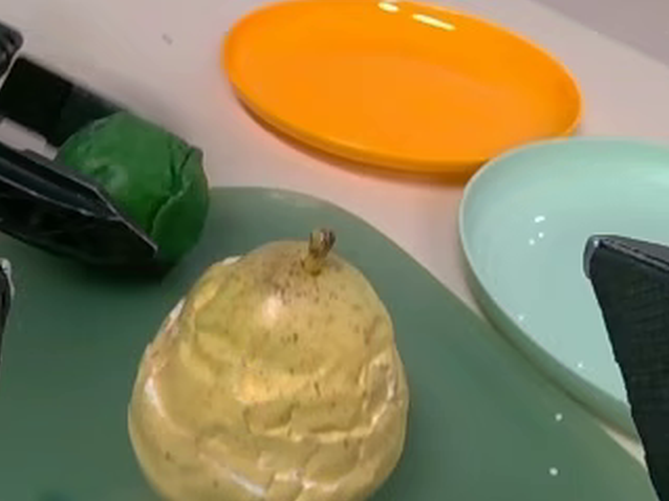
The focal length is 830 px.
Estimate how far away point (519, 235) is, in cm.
36.0
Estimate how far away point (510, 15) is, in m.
0.604
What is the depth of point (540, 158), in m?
0.392
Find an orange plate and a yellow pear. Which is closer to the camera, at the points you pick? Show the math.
Orange plate: at (389, 84), depth ≈ 47.6 cm
Yellow pear: at (273, 399), depth ≈ 19.0 cm
Compare the depths: 19.0 < 47.6
Closer: yellow pear
